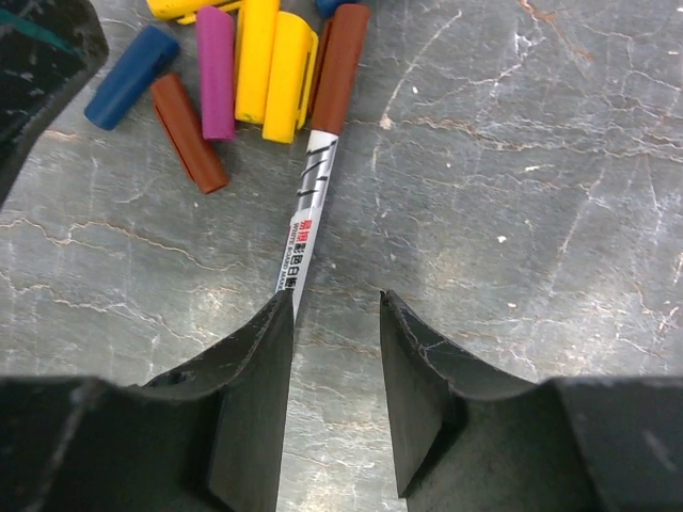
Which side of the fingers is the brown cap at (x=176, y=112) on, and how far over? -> Left by 5.6 centimetres.
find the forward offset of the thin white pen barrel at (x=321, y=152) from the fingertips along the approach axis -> 3.8 centimetres.
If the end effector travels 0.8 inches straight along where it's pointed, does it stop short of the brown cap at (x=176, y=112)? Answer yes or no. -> Yes.
